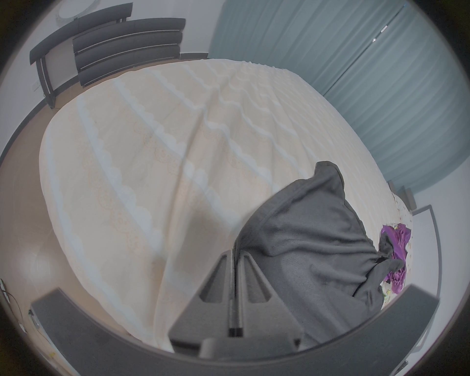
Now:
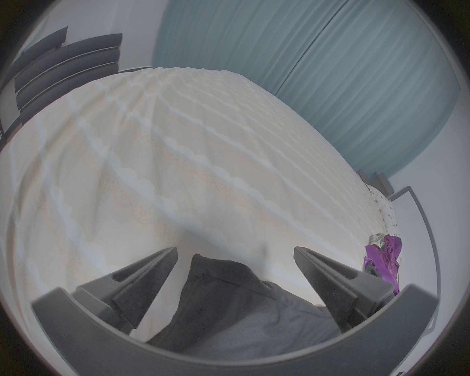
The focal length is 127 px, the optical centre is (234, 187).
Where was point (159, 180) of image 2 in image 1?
[296, 131]
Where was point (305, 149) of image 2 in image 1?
[347, 144]
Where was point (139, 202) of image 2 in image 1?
[293, 136]
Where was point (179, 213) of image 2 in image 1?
[307, 146]
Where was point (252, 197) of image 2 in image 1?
[327, 153]
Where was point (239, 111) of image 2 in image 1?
[310, 108]
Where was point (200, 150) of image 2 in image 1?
[305, 126]
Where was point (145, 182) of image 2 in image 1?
[292, 130]
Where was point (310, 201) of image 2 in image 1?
[350, 170]
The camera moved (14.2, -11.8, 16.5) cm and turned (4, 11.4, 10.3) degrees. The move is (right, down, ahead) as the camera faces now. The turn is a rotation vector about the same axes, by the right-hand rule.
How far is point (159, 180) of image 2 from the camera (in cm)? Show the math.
Match in image 1: (296, 131)
Lens distortion: too large to triangulate
Estimated depth ≈ 12.1 cm
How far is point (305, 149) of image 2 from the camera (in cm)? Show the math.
Match in image 1: (347, 144)
Lens distortion: too large to triangulate
Estimated depth ≈ 38.0 cm
